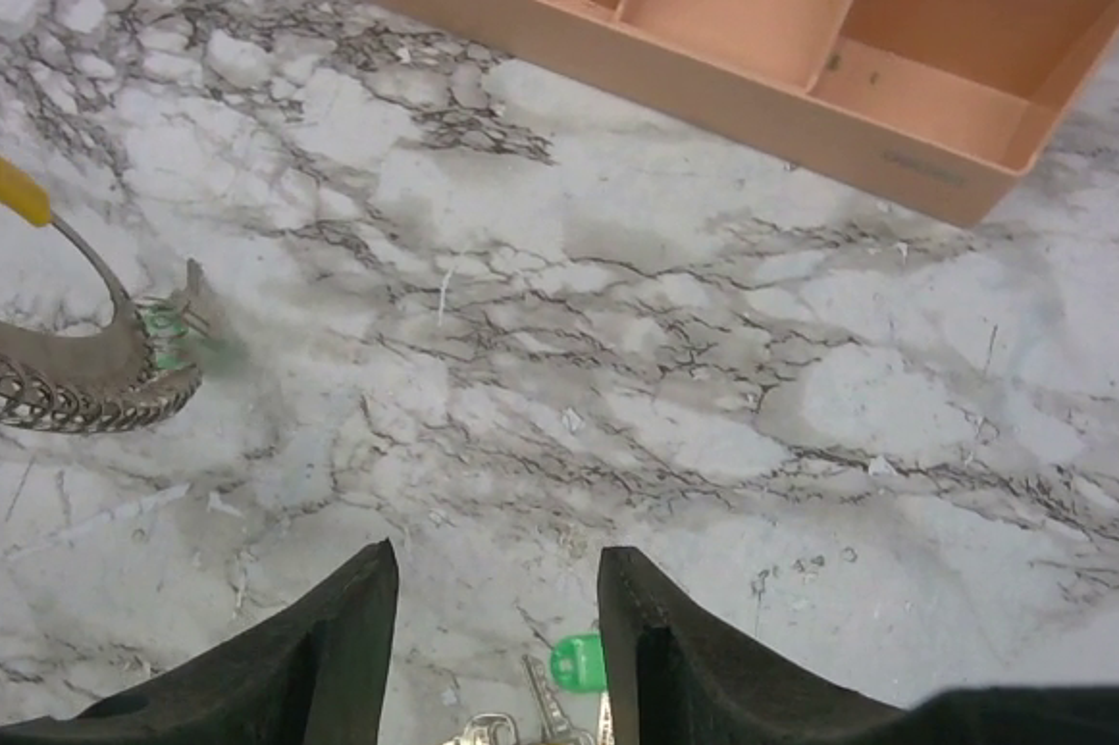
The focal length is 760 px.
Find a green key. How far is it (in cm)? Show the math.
Position in the image: (576, 659)
Edge pixels: (578, 636), (578, 692)
Size in pixels = 692 - 636 = 56 px
Actual size ≈ 2.2 cm
Depth = focal length × actual size / size in pixels = 760 × 2.2 / 56 = 29.9 cm
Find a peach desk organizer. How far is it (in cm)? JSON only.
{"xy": [927, 104], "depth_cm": 31.4}
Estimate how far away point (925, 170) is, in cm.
28.4
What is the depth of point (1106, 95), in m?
0.307
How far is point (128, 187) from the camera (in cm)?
35.9
